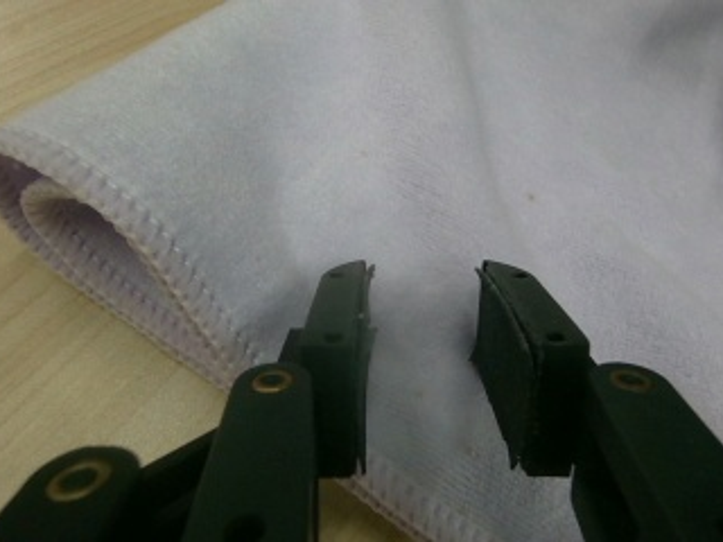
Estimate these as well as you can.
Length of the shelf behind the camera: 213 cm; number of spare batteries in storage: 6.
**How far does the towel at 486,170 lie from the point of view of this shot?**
Relative to the camera, the towel at 486,170 sits at a depth of 140 millimeters.

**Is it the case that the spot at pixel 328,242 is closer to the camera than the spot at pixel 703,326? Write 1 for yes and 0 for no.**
1

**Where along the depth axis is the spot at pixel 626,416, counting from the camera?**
The z-distance from the camera to the spot at pixel 626,416 is 60 millimeters.

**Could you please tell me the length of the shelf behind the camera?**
The shelf behind the camera is given as 213 cm long.

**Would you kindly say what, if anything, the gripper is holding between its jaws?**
The gripper isn't holding anything, as its jaws are open with a gap between them.

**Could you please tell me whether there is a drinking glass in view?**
No, there is no drinking glass in view.

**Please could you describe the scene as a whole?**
A pale, lavender-grey cloth with stitched edges lies on a light wood-grain surface, with one edge folded over at the left. The two dark jaws of a gripper reach in from the bottom of the photo, open above the cloth.

